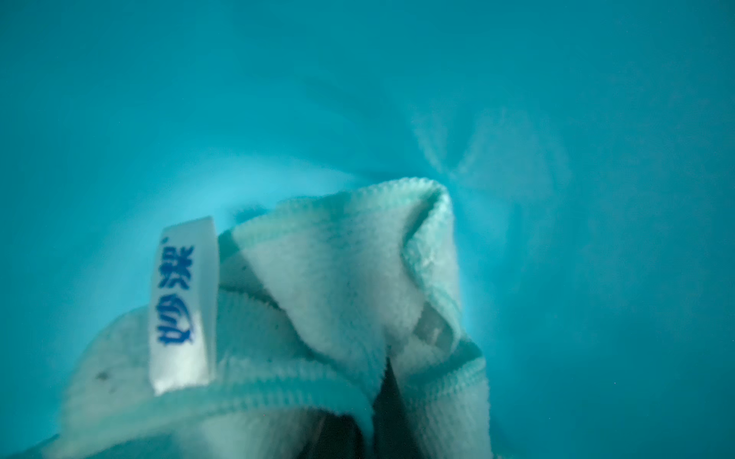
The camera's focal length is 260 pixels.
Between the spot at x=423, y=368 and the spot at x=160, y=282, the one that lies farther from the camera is the spot at x=423, y=368.
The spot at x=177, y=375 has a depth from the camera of 5.9 cm.
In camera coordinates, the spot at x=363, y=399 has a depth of 6.7 cm.
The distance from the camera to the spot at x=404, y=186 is 8.2 cm.
